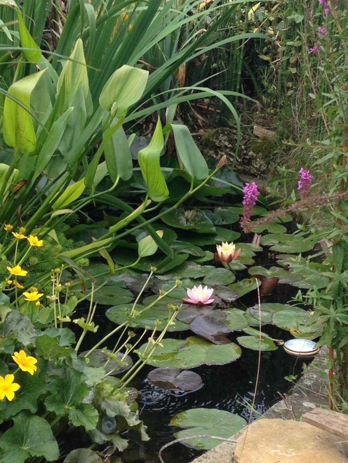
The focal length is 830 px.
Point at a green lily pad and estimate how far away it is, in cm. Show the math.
Position in the image: (192, 353)
Edge pixels: (141, 353), (241, 352)
Apparent size = sqrt((241 - 141)^2 + (353 - 352)^2) = 100 px
Physical size: about 31.5 cm
Depth = focal length * physical size / apparent size = 830 * 31.5 / 100 = 261.4 cm
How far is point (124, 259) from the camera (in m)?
3.259
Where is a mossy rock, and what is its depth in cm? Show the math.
Position in the image: (246, 154)
Edge pixels: (201, 139), (269, 160)
Apparent size = sqrt((269 - 201)^2 + (160 - 139)^2) = 71 px
Physical size: about 37.6 cm
Depth = focal length * physical size / apparent size = 830 * 37.6 / 71 = 439.5 cm
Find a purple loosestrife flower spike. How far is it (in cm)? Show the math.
Position in the image: (248, 204)
Edge pixels: (245, 232), (253, 181)
Apparent size = sqrt((253 - 245)^2 + (232 - 181)^2) = 52 px
Physical size: about 15.9 cm
Depth = focal length * physical size / apparent size = 830 * 15.9 / 52 = 253.8 cm
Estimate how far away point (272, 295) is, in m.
3.100
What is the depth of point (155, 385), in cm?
247.0
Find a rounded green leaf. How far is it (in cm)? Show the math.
Position in the image: (153, 165)
Edge pixels: (156, 201), (158, 118)
Apparent size = sqrt((158 - 156)^2 + (201 - 118)^2) = 83 px
Physical size: about 23.4 cm
Depth = focal length * physical size / apparent size = 830 * 23.4 / 83 = 234.0 cm
